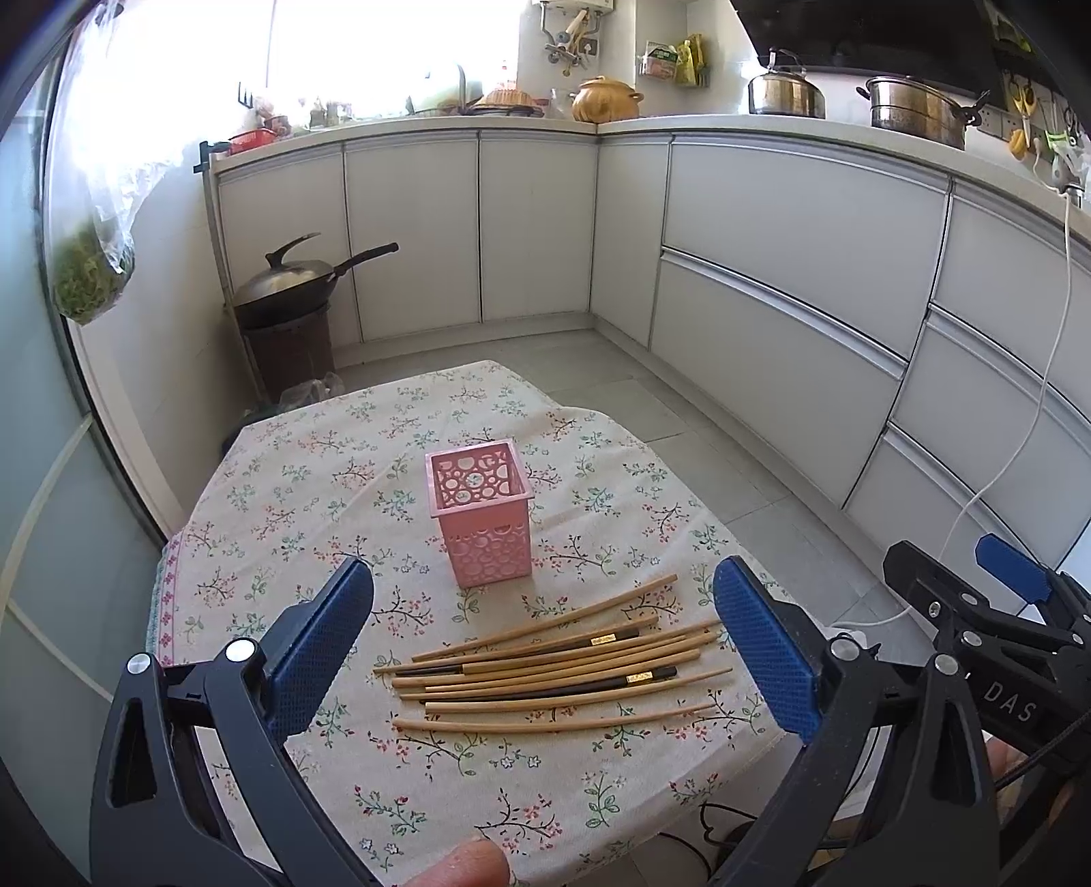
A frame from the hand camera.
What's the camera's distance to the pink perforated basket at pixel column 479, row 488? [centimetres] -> Depth: 37.5 centimetres.
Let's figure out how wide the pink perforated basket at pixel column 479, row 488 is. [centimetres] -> Probably around 6.8 centimetres.
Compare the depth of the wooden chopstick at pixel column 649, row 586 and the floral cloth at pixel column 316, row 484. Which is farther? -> The floral cloth is the more distant one.
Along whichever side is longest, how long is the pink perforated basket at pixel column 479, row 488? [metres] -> About 0.120 metres, I think.
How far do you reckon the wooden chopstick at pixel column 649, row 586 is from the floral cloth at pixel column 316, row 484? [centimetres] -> I'd say 38.6 centimetres.
